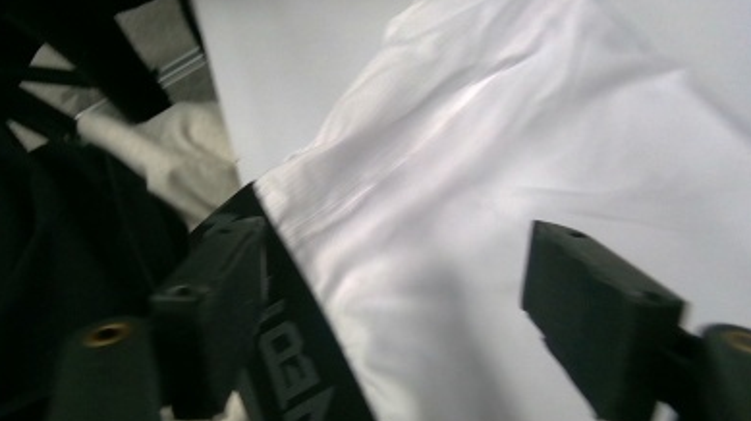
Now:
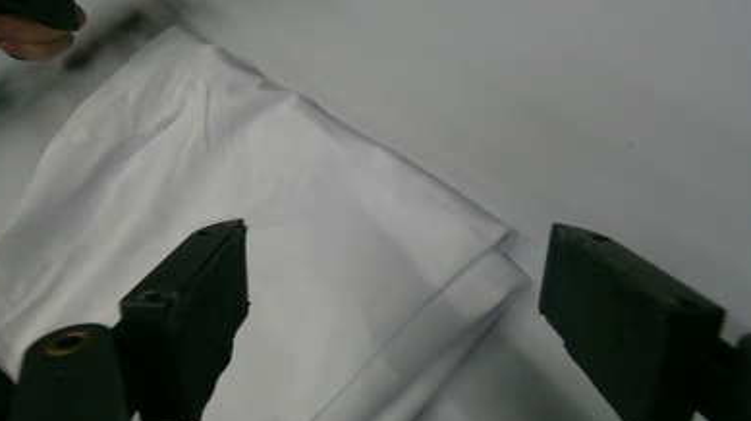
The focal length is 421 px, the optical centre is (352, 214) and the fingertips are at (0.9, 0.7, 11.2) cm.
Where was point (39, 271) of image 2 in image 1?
[350, 188]
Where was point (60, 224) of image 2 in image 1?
[381, 143]
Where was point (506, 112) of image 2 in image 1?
out of view
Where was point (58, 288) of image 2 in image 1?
[364, 211]
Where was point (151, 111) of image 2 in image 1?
[501, 40]
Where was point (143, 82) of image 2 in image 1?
[505, 3]
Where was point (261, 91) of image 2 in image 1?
[643, 55]
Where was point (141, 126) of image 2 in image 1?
[487, 55]
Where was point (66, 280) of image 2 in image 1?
[373, 206]
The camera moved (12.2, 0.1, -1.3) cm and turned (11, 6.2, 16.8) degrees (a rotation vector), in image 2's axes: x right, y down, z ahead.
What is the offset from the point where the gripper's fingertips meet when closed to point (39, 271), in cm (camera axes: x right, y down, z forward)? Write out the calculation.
In image 1: (350, 188)
Lens distortion: small
With the camera's turn undone = (350, 188) rotated by (-11, -6.2, -16.8) degrees = (309, 277)
Disparity in x = 309 - 39 = 270 px
Pixels from centre = 309 - 352 = -43 px
Depth = (focal length * move right - pixels from centre * move ahead) / disparity = (421 * 12.2 - (-43) * (-1.3)) / 270 = (5136.2 - 55.9) / 270 = 5080.3 / 270 = 18.8 cm
Right of the camera = (x - centre x) * depth / focal length = (39 - 352) * 18.8 / 421 = -14.0 cm
Down from the camera = (y - centre y) * depth / focal length = (271 - 214) * 18.8 / 421 = 2.5 cm
Offset = (right, down, depth) - fingertips = (-14.0, 2.5, 18.8) - (0.9, 0.7, 11.2) = (-14.9, 1.8, 7.6) cm
Between the fingers? no
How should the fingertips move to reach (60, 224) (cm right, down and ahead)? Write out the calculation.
In image 1: (381, 143)
Lens distortion: small
With the camera's turn undone = (381, 143) rotated by (-11, -6.2, -16.8) degrees = (326, 225)
Disparity in x = 326 - 60 = 266 px
Pixels from centre = 326 - 352 = -26 px
Depth = (focal length * move right - pixels from centre * move ahead) / disparity = (421 * 12.2 - (-26) * (-1.3)) / 266 = (5136.2 - 33.8) / 266 = 5102.4 / 266 = 19.2 cm
Right of the camera ~ -13.5 cm
Down from the camera ~ 0.5 cm
Offset = (right, down, depth) - fingertips = (-13.5, 0.5, 19.2) - (0.9, 0.7, 11.2) = (-14.4, -0.2, 8.0) cm
Between the fingers? no
